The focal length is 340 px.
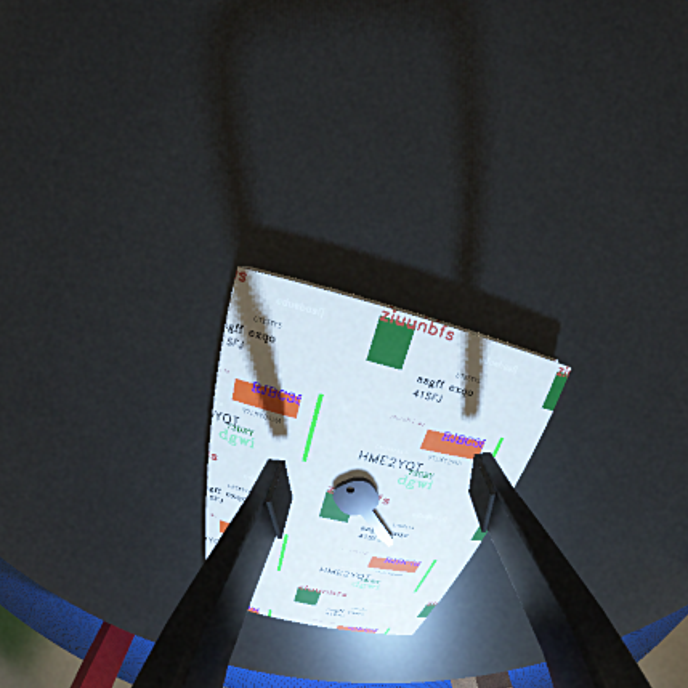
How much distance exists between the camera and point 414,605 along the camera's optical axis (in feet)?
0.584

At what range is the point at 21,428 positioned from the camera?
174mm

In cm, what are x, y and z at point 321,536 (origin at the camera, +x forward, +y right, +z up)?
(16.2, -1.4, -10.1)

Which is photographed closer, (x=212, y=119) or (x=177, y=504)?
(x=212, y=119)

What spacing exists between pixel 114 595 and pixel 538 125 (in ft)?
1.562

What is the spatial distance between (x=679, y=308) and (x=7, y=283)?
42.3cm

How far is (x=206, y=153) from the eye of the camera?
0.428 feet

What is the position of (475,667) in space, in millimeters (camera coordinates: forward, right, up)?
(233, 131, -349)

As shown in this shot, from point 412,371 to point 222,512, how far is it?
124 millimetres

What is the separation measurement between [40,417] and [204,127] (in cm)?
21.0

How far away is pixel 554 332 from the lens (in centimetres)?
14.4

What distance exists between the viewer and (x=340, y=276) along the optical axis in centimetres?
14.3

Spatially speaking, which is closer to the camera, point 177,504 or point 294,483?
point 294,483

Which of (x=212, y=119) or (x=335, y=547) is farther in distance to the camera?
(x=335, y=547)

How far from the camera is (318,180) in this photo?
13.3 centimetres

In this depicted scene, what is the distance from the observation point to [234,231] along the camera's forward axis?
0.457 ft

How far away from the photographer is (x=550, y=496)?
6.62 inches
